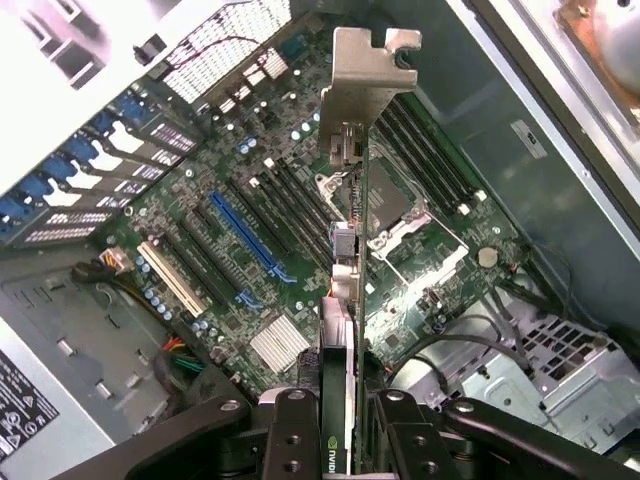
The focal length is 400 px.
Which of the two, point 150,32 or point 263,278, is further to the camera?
point 263,278

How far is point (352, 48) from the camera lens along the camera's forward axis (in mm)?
106

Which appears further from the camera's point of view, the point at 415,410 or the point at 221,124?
the point at 221,124

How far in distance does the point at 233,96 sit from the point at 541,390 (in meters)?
0.364

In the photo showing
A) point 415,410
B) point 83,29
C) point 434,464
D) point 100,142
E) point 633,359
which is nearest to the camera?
point 434,464

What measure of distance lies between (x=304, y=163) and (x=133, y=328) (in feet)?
0.704

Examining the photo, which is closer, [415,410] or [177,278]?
[415,410]

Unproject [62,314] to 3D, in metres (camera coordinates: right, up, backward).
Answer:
(-0.186, -0.051, -0.283)

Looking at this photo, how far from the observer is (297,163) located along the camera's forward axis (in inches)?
14.75

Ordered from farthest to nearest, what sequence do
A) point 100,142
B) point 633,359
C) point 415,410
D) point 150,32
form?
point 633,359
point 100,142
point 150,32
point 415,410

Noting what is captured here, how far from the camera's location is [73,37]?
0.373m

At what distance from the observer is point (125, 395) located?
0.920 feet

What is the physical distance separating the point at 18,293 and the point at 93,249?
0.116 m

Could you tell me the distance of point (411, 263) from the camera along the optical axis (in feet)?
1.254

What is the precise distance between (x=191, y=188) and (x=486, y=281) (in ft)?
0.986

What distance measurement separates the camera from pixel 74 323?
0.287m

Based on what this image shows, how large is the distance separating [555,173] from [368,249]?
17.3cm

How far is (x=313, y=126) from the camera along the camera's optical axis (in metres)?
0.371

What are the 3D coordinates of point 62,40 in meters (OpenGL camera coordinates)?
(-0.246, 0.196, -0.373)

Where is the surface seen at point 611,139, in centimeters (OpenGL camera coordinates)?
(29.6, 10.6, -39.3)

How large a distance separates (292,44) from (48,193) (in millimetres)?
237

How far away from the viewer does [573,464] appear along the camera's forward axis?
0.251 feet

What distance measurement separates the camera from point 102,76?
22.1 cm
